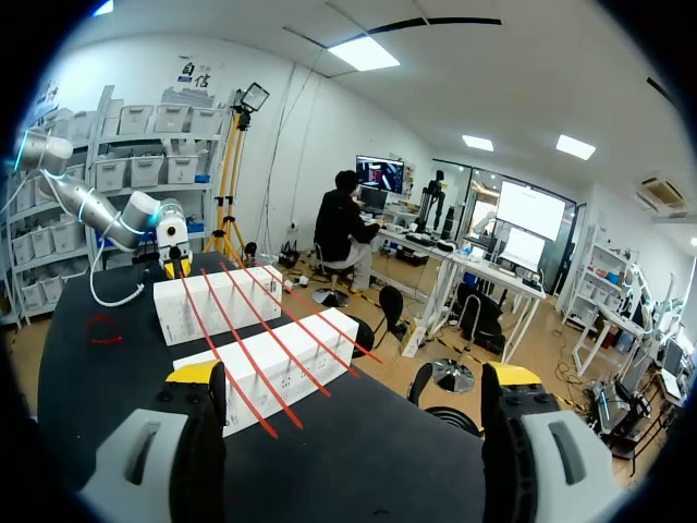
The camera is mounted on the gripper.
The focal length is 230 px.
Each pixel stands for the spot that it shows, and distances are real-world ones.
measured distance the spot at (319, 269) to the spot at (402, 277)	1.2 m.
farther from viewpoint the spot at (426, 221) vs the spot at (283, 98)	The spot at (426, 221).
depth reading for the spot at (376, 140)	3.7 m.
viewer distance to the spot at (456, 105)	2.4 m.
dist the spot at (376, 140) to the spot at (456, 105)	1.6 m.
